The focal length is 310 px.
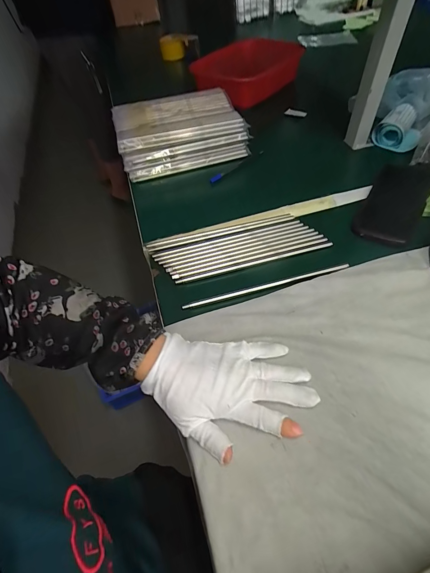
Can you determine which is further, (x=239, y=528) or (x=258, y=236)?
(x=258, y=236)

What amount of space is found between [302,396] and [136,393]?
2.740 feet

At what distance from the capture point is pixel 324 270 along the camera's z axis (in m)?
0.41

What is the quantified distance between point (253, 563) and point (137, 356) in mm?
188

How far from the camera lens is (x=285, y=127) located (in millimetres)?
775

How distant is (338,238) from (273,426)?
288mm

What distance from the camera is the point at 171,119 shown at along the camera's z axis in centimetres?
62.2

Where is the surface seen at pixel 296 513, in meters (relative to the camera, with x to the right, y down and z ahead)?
(0.068, 0.191, 0.256)

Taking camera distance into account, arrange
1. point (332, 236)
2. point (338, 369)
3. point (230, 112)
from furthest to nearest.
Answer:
1. point (230, 112)
2. point (332, 236)
3. point (338, 369)

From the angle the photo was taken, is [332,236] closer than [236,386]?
No

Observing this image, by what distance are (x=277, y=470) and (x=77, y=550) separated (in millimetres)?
170

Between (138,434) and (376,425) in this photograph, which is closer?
(376,425)

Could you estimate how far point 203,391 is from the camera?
0.29 meters

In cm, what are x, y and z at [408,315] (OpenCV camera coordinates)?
(23.1, 3.5, 36.5)

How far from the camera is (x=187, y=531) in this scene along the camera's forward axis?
35.8 cm

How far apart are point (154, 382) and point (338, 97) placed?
128.6 cm

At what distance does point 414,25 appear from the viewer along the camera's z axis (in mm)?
783

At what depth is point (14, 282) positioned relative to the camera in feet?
0.91

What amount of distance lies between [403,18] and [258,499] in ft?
2.20

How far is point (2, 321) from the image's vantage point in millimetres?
263

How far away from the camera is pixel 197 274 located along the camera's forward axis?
425mm

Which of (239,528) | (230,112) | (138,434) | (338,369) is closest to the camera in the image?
(239,528)

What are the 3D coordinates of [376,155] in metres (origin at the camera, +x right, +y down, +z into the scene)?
(0.329, -0.266, 0.623)
